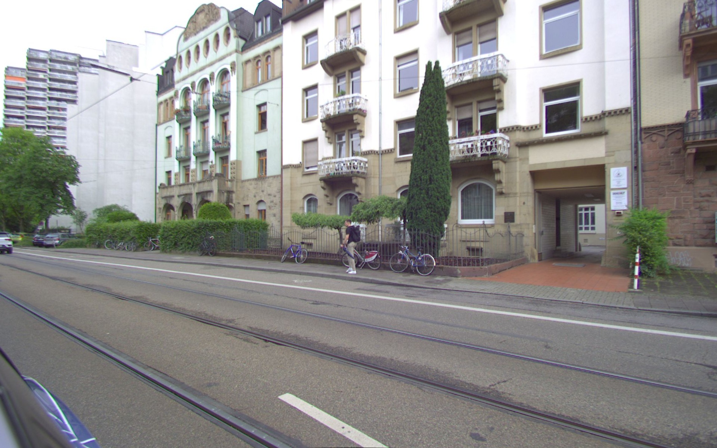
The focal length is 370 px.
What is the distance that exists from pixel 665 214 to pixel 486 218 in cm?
679

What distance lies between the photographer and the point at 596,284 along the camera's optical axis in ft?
33.0

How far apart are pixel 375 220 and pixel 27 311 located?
39.9 feet

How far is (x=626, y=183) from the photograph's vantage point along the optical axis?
13.8 m

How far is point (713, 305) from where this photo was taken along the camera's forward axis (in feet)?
25.0

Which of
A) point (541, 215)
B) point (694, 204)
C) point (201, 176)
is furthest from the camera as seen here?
point (201, 176)

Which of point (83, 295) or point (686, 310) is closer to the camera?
point (686, 310)

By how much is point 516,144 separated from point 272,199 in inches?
665

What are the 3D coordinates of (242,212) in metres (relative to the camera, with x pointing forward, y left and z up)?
(29.18, 8.67, 0.81)

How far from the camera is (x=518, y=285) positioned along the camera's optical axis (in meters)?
10.3

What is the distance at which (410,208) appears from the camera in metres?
13.4

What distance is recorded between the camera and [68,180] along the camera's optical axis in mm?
42651

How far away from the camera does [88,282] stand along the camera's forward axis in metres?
11.1

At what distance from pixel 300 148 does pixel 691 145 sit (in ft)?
64.8

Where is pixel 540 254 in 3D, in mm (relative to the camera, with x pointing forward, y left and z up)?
(16978, -8562, -1421)

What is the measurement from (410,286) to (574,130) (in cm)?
1031

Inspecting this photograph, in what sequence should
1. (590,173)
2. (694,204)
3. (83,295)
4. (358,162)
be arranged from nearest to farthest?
(83,295), (694,204), (590,173), (358,162)

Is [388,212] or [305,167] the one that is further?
[305,167]

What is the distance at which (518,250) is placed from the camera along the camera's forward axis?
15.4 metres

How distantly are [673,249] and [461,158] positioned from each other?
8220 millimetres

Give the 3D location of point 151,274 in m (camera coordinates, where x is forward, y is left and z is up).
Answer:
(13.29, 7.18, -1.79)

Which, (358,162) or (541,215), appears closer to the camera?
(541,215)

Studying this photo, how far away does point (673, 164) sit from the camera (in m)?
13.1
